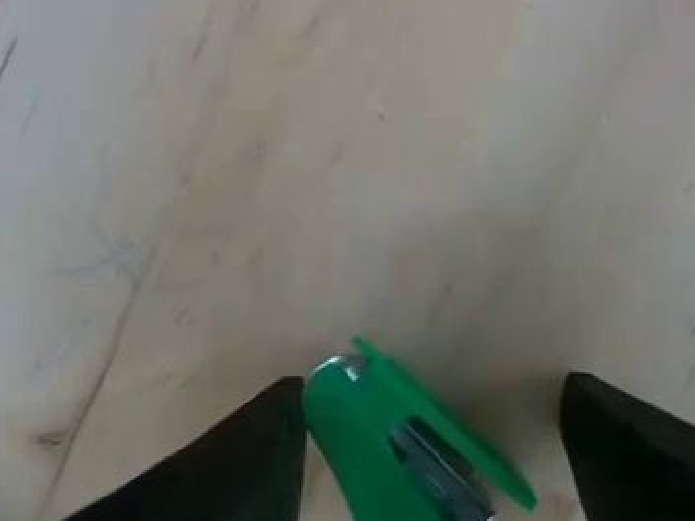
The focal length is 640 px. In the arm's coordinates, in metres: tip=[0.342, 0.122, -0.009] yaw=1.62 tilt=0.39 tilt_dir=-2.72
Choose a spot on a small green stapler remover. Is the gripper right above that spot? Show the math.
Small green stapler remover: pixel (410, 467)
Going straight down, the gripper lands at: (452, 412)
Gap right in the picture ≈ -0.005 m
Gap up in the picture ≈ -0.006 m
Picture right, in the arm's axes = (cos(yaw), sin(yaw)) = (cos(1.62), sin(1.62)) = (-0.049, 0.999)
Picture up, in the arm's axes = (-sin(yaw), cos(yaw)) = (-0.999, -0.049)
Move = gap right * picture right + gap up * picture up = -0.005 * (-0.049, 0.999) + (-0.006) * (-0.999, -0.049) = (0.006, -0.005) m
New position = tip + move = (0.342, 0.122) + (0.006, -0.005) = (0.348, 0.117) m
Distance to move = sqrt(0.006^2 + (-0.005)^2) = 0.008 m
Lined up (within 0.02 m)? 0.008 < 0.02, so yes
